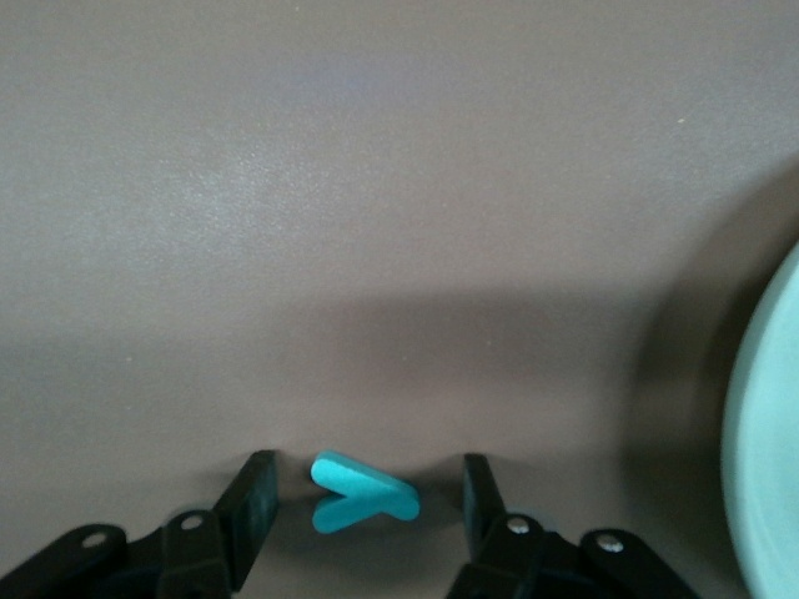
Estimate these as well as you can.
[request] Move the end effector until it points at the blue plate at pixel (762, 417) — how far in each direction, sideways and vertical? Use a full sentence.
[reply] You point straight at the blue plate at pixel (762, 417) after moving 10.5 cm to the right and 3.4 cm up.
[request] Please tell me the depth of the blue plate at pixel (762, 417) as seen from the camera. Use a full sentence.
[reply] The camera sees the blue plate at pixel (762, 417) at a depth of 12.6 cm.
